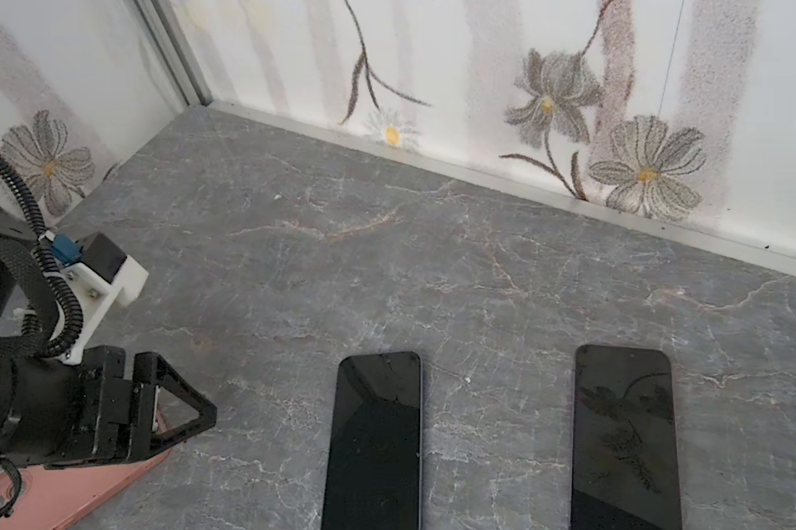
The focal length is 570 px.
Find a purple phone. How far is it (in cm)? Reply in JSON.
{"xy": [626, 451], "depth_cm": 39.3}
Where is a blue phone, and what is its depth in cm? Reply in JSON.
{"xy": [372, 451], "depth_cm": 42.0}
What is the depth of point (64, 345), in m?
0.32
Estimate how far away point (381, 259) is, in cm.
54.3
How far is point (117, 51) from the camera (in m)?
0.69
